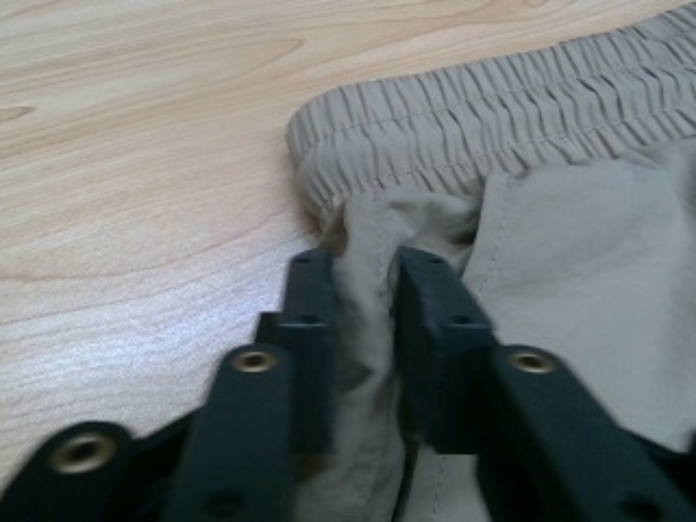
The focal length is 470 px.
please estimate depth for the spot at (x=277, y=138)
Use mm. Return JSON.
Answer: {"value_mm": 157}
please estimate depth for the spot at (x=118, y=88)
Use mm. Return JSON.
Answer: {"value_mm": 159}
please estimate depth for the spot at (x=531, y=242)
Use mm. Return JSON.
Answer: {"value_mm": 134}
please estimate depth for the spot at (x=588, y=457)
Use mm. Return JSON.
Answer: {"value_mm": 53}
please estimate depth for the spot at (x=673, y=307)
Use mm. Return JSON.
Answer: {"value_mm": 131}
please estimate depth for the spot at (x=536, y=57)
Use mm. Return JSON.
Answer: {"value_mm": 182}
